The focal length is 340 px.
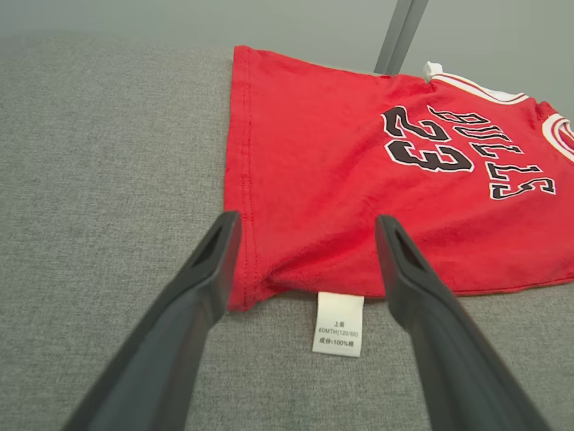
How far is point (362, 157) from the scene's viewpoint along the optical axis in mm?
270

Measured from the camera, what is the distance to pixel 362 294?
17.9 cm

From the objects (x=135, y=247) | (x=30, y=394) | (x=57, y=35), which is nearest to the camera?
(x=30, y=394)

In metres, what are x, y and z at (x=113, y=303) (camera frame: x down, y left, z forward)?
(0.043, 0.085, 0.166)

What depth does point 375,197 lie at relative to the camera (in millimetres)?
234

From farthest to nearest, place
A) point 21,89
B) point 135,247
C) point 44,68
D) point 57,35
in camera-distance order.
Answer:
point 57,35
point 44,68
point 21,89
point 135,247

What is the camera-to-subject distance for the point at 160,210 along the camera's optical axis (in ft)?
0.67

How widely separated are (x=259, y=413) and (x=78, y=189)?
0.540 ft

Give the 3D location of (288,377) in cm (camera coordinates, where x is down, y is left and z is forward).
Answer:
(7.7, -0.1, 16.1)

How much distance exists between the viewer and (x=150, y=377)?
2.44 inches

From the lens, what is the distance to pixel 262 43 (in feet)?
2.27

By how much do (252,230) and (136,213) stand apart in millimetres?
69

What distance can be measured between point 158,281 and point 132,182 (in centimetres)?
7.4

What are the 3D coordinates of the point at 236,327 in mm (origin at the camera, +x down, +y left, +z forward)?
(56, 25, 170)

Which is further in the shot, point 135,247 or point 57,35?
point 57,35

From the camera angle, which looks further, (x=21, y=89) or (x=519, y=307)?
(x=21, y=89)

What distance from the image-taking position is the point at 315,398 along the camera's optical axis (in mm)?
158

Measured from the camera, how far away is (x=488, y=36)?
719 mm

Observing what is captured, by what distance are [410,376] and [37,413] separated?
169mm

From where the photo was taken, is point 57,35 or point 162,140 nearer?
point 162,140

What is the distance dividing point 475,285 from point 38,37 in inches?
18.71

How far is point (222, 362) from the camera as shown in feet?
0.52

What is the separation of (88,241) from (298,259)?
4.52 inches
